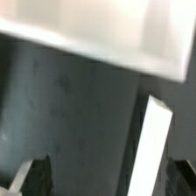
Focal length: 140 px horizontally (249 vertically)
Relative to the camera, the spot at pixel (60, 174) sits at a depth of 9 inches.
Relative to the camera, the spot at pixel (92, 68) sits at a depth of 8 inches.
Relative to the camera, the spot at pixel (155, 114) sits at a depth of 7 inches.
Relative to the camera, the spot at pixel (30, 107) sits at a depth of 8 inches.
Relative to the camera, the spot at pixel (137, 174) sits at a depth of 8 inches.
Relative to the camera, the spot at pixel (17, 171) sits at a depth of 9 inches.
